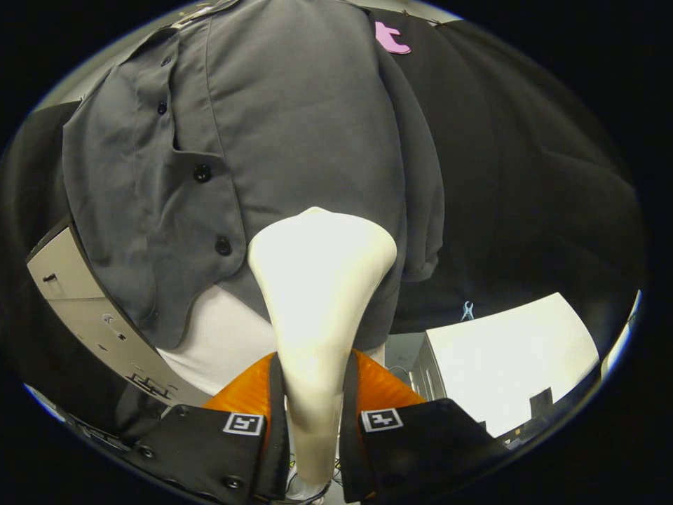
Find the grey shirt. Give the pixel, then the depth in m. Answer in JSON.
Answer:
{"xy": [308, 119], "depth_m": 0.156}

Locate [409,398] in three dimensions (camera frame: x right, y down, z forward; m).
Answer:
(0.034, 0.072, 0.078)

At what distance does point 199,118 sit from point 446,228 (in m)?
0.991

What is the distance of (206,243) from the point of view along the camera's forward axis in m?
0.190

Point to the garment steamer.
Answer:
(317, 295)

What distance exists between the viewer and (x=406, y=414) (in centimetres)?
6.1

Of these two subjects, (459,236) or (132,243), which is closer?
(132,243)

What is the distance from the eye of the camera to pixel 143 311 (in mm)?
212

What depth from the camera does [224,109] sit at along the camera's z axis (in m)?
0.141

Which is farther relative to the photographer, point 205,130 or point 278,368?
point 205,130

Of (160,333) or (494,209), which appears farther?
(494,209)

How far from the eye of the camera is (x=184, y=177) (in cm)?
16.1

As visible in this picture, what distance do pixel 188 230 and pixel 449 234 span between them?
99.2cm

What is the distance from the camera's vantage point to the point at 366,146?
6.88 inches

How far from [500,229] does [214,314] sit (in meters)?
1.102

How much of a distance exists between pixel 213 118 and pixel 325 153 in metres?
0.106

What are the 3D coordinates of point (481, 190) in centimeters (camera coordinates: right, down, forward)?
(62.0, -30.3, 79.7)

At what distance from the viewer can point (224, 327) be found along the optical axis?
230mm

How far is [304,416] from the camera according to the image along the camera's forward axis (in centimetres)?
9.2
